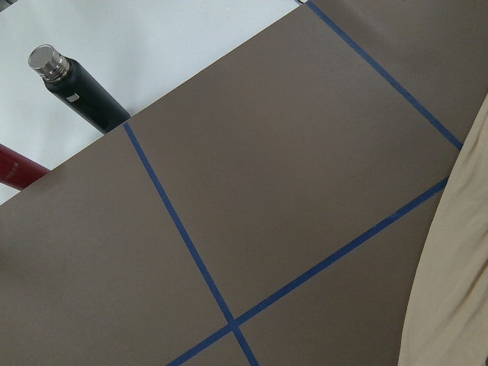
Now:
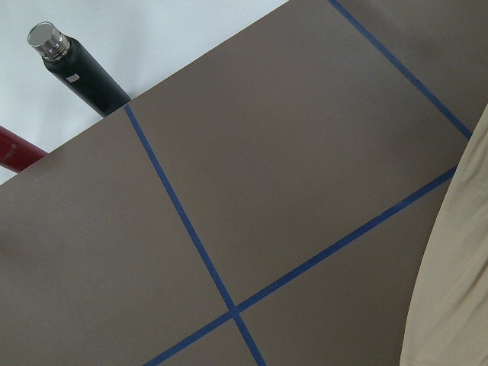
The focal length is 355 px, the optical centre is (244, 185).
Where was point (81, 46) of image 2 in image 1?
[80, 67]
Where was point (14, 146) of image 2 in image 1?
[16, 164]
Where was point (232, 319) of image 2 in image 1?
[231, 333]
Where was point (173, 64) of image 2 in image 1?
[171, 80]
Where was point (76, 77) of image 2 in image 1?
[76, 96]
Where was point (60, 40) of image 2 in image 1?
[60, 61]
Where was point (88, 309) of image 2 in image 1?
[90, 324]
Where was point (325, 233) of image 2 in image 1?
[322, 245]
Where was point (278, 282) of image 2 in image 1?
[276, 295]
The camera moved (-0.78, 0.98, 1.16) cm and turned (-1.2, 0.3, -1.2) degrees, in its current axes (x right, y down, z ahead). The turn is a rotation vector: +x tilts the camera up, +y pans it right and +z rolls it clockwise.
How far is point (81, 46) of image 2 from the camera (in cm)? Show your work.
Match in image 1: (80, 67)
Lens distortion: small
Without the rotation = (80, 67) rotated by (1.2, -0.3, 1.2) degrees = (79, 55)
Parallax in y = 55 − 46 = 9 px, too small to triangulate
Depth ≈ 60.9 cm
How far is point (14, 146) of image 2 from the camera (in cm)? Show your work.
Match in image 1: (16, 164)
Lens distortion: small
Without the rotation = (16, 164) rotated by (1.2, -0.3, 1.2) degrees = (14, 152)
Parallax in y = 152 − 146 = 6 px, too small to triangulate
Depth ≈ 63.8 cm
